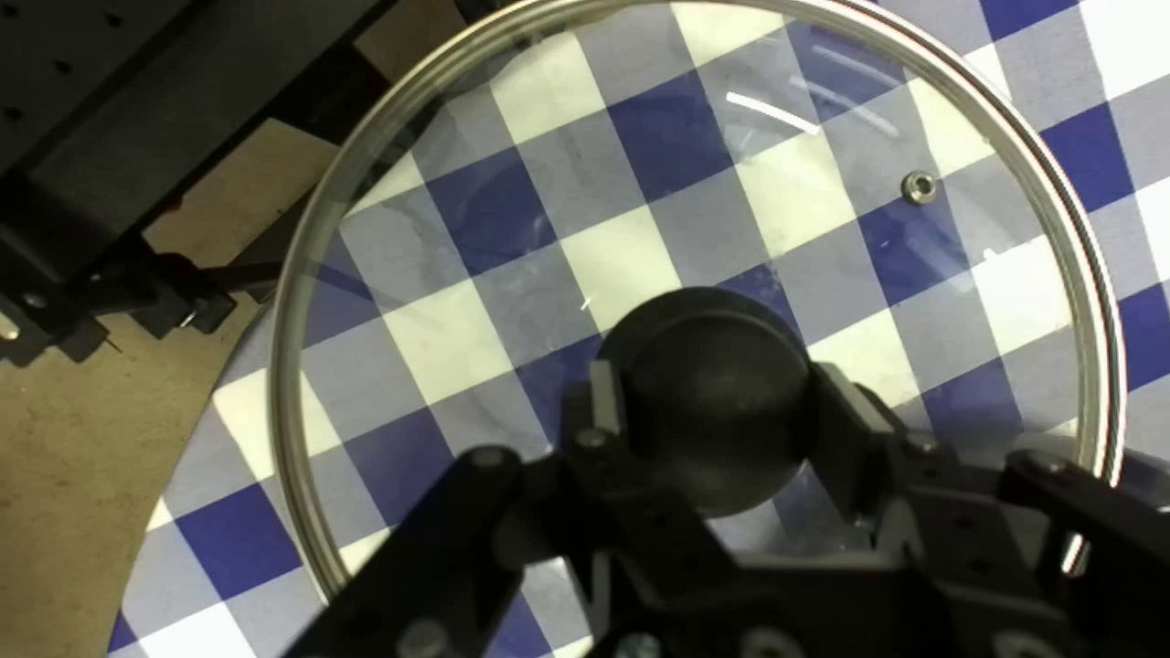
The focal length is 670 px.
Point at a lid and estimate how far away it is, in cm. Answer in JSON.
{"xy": [623, 152], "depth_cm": 27.7}
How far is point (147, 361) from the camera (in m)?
1.132
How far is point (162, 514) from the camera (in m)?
0.300
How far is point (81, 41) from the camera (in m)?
0.248
